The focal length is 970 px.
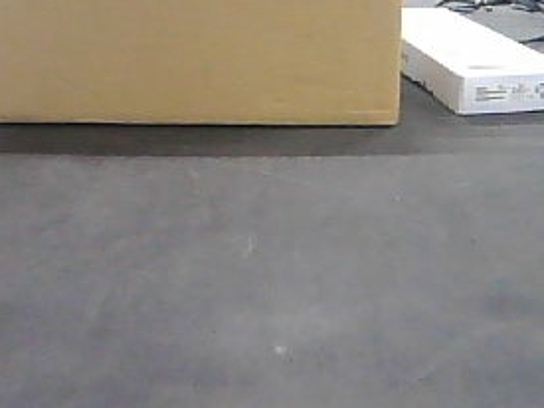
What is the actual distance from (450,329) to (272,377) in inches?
4.69

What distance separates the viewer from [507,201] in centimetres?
81.6

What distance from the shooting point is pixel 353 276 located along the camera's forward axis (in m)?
0.661

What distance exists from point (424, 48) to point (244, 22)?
0.317m

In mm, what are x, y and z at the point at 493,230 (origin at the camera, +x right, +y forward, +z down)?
(170, 745, 21)

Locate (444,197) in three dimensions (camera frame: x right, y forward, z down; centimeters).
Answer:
(14.8, 83.1, -0.6)

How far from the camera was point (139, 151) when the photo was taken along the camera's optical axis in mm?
986

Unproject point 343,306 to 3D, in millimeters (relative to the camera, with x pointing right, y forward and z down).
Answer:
(46, 617, 65)

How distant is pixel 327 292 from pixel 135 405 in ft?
0.589

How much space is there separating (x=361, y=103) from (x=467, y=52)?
249mm

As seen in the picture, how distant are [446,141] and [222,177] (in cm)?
25.1

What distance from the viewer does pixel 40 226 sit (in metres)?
0.775

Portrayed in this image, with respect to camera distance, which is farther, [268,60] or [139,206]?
[268,60]

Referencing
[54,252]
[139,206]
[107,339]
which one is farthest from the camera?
[139,206]

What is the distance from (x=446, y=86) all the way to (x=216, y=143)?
31.1 centimetres

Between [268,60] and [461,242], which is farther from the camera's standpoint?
[268,60]

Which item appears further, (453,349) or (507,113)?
(507,113)

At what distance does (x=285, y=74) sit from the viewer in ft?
3.467

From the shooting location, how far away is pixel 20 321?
604 mm

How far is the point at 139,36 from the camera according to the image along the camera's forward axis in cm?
105.0

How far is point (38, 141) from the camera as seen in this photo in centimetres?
102.7

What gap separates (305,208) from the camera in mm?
808

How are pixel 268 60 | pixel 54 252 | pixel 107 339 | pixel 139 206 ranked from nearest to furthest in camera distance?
pixel 107 339
pixel 54 252
pixel 139 206
pixel 268 60
